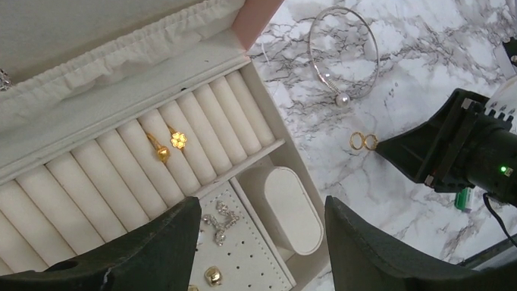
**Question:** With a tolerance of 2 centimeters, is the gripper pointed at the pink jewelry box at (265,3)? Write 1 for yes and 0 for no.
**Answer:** 0

